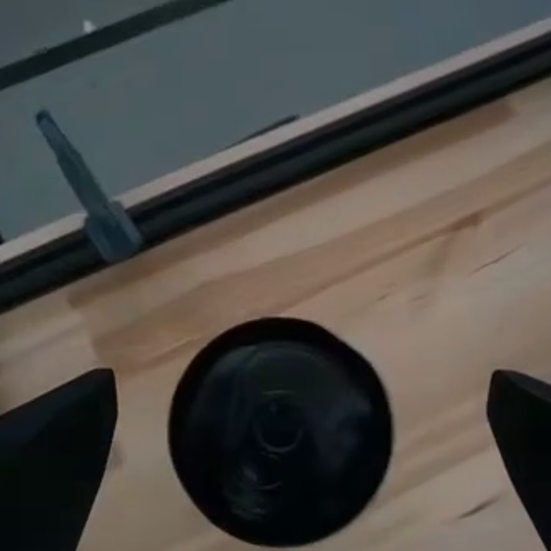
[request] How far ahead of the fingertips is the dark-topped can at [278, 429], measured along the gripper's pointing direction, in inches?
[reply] 0.4
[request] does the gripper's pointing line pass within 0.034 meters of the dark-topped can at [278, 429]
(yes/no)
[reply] Yes
